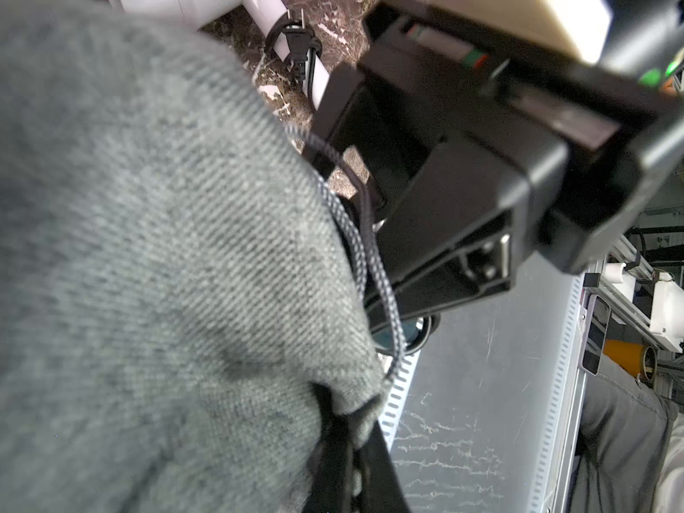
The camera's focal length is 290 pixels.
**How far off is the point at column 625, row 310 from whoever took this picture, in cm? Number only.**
64.2

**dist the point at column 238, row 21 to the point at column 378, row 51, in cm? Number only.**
30.7

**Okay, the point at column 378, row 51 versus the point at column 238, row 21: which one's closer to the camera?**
point at column 378, row 51

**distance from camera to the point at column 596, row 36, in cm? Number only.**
5.8

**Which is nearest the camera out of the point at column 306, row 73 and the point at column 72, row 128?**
point at column 72, row 128

